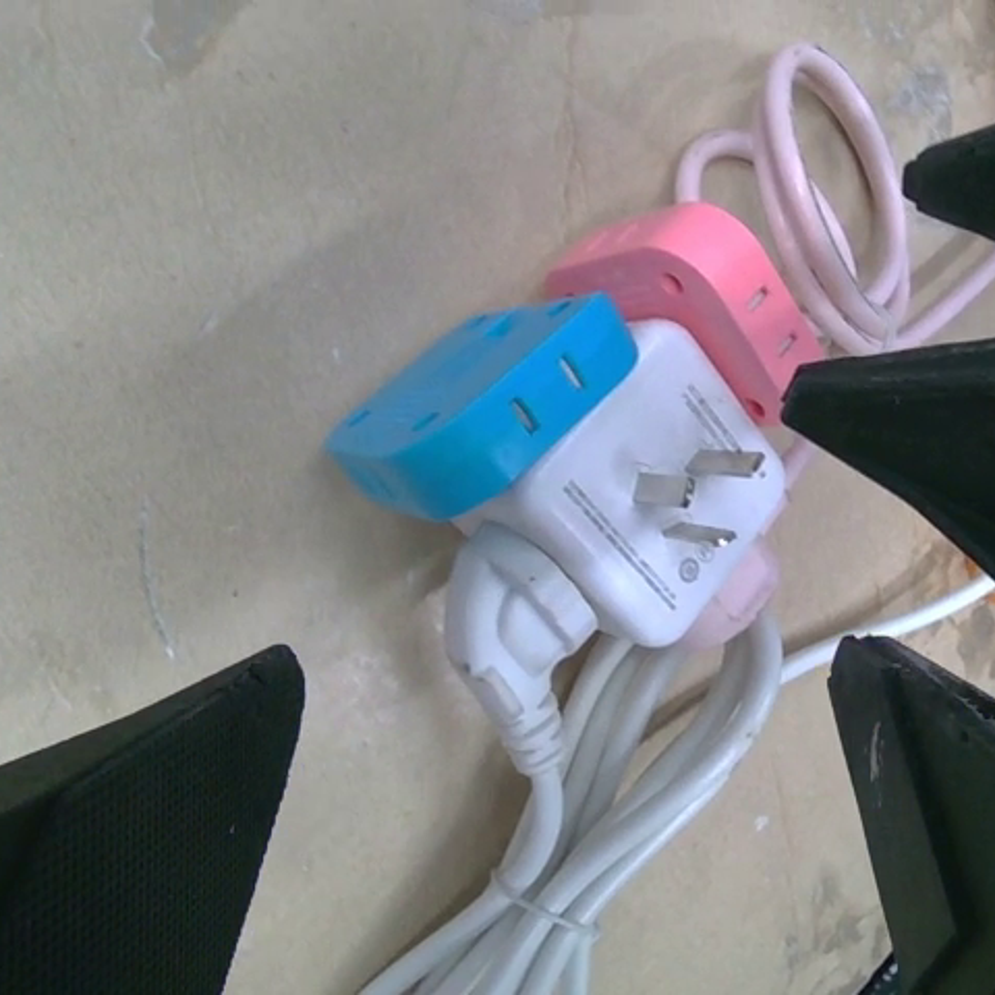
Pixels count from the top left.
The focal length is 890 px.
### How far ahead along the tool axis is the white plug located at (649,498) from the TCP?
About 0.045 metres

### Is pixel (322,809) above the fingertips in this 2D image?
No

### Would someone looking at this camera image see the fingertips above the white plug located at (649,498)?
No

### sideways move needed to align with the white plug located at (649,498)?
Right 0.012 metres

